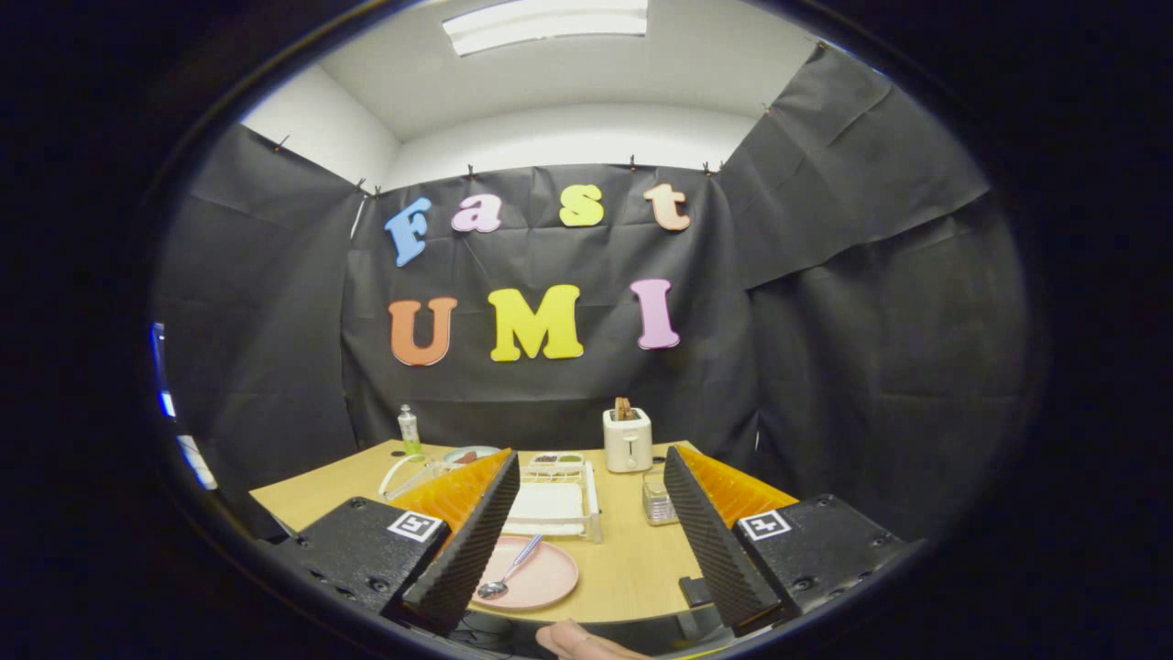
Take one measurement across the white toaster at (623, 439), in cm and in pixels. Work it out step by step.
True size ≈ 12.4 cm
Endpoints: (604, 441), (652, 438)
Apparent size = √((652 - 604)² + (441 - 438)²) = 48 px
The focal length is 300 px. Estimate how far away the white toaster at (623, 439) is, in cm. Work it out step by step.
Distance from the camera = focal length · true size / apparent size = 300 · 12.4 / 48 = 77.5 cm
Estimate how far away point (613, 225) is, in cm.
117.7
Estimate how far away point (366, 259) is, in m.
0.99
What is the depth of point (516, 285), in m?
1.10
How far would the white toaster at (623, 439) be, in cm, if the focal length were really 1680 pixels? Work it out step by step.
Distance from the camera = focal length · true size / apparent size = 1680 · 12.4 / 48 = 434.0 cm
